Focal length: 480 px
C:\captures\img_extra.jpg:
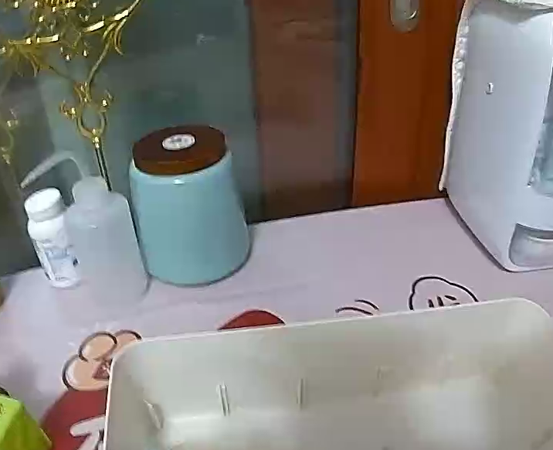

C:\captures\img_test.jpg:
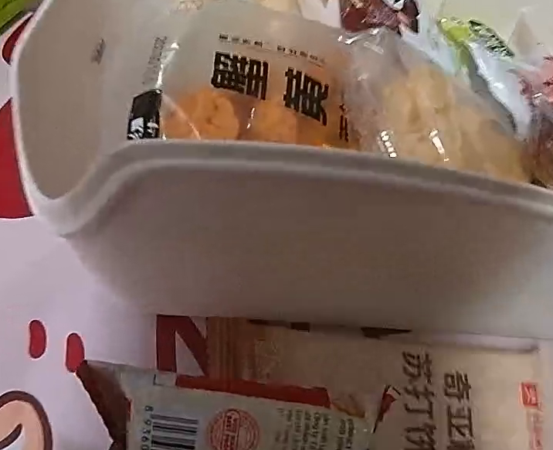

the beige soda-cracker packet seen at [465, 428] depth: 5 inches.
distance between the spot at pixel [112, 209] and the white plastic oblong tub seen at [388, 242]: 2 inches.
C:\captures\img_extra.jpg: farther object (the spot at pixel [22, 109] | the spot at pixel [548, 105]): The spot at pixel [22, 109].
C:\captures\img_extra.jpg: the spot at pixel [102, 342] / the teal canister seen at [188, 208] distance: 6 inches.
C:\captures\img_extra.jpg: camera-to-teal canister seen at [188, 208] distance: 17 inches.
